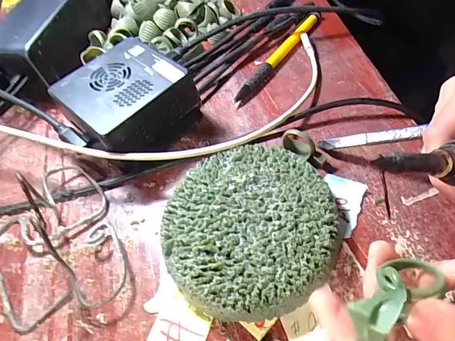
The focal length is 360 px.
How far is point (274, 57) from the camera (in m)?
0.32
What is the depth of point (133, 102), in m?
0.24
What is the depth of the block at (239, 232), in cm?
21.5
